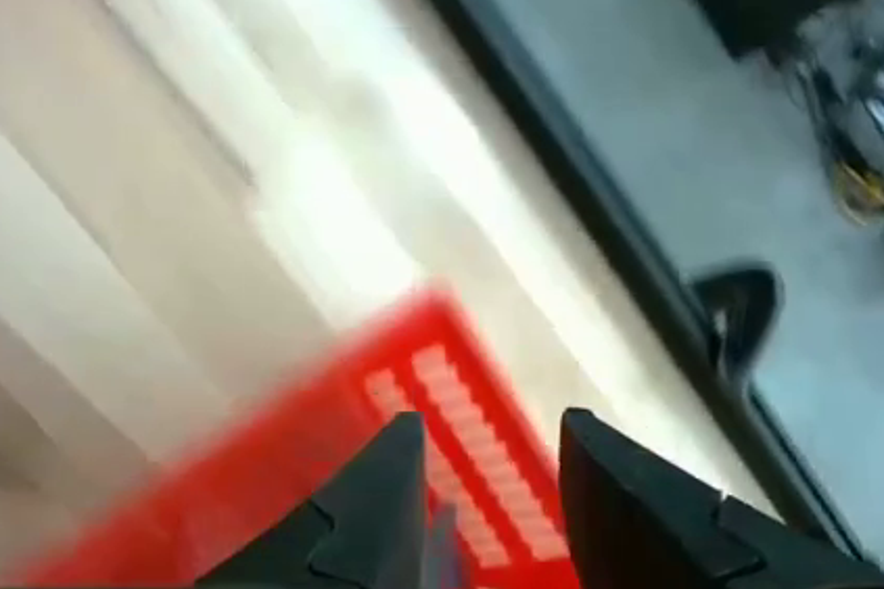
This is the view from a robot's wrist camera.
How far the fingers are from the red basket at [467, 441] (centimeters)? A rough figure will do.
It's 14 centimeters.
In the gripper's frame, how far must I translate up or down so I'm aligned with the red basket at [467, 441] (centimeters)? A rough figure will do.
It's 7 centimeters down in the gripper's frame.
